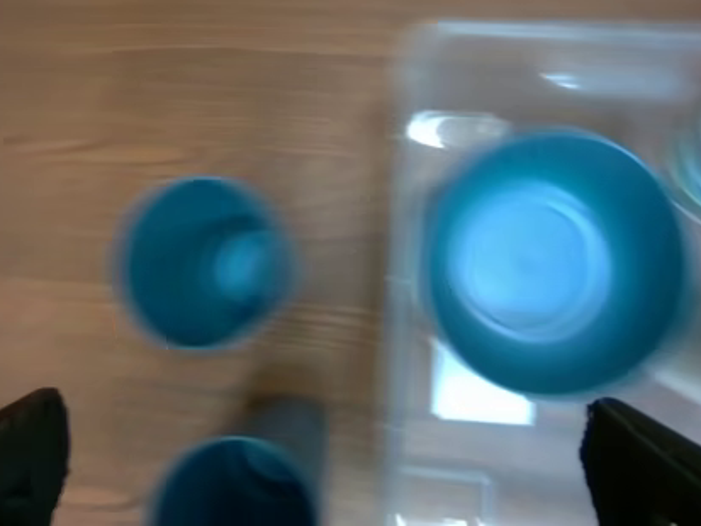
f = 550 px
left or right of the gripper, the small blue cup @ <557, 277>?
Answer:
Right.
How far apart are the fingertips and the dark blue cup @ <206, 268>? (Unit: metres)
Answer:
About 0.357 m.
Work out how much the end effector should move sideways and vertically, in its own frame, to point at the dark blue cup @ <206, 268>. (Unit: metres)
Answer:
Left 0.100 m and down 0.153 m.
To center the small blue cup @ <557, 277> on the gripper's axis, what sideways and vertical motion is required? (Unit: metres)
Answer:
Right 0.163 m and down 0.139 m.
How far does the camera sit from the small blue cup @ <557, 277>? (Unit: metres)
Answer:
About 0.399 m.
